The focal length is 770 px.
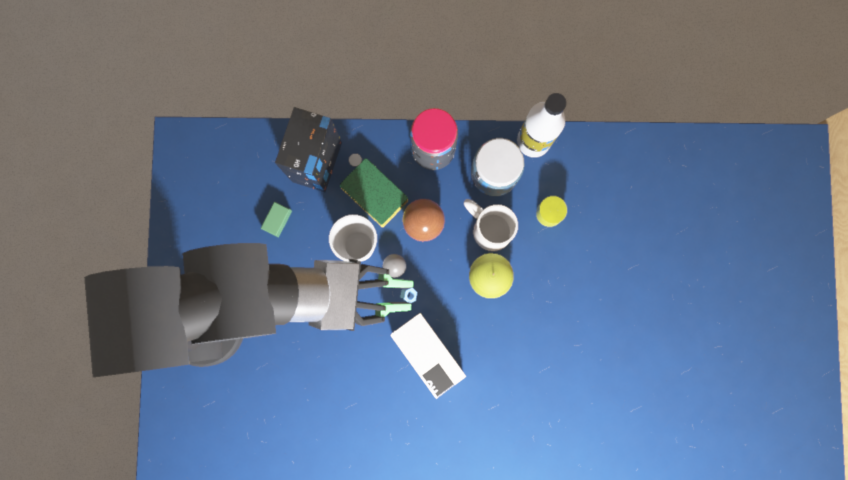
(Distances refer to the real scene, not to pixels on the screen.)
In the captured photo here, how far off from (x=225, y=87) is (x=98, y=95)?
0.361 metres

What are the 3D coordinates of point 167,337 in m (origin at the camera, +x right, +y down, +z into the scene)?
(-0.268, 0.102, 0.805)

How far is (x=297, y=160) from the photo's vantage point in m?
1.193

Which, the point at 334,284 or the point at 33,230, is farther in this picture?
the point at 33,230

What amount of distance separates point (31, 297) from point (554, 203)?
5.099ft

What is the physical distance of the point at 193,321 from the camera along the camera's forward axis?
2.758 ft

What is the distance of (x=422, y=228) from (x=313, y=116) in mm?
255

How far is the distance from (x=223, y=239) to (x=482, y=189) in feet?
1.504

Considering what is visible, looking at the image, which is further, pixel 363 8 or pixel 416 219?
pixel 363 8

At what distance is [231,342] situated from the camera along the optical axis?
1.290m

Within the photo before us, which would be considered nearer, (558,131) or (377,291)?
(558,131)

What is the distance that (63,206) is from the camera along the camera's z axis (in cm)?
215.4

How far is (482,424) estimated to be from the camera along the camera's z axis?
130.9cm

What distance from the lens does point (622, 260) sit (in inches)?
52.78

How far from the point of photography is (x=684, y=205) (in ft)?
4.434

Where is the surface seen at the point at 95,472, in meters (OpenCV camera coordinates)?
(-0.884, 0.625, 2.074)

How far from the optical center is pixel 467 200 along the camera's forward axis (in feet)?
4.210
